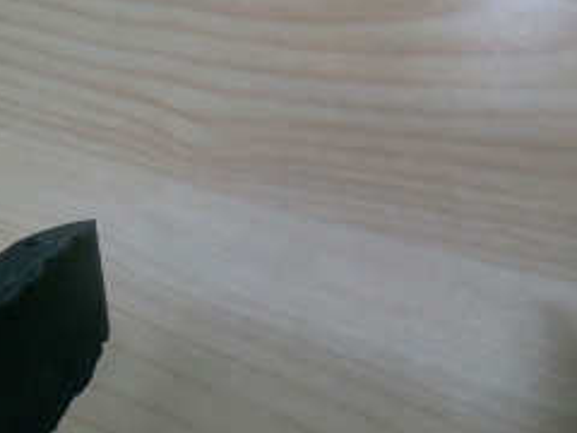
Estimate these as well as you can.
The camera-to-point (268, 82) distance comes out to 14.2 cm.
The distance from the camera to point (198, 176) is 13.0 cm.
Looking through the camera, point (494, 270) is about 11.1 cm away.
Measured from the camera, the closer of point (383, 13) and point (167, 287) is point (167, 287).
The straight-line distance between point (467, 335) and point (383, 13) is 9.4 cm.
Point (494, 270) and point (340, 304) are 3.4 cm apart.
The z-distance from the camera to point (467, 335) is 10.6 cm.
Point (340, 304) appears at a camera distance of 11.2 cm.
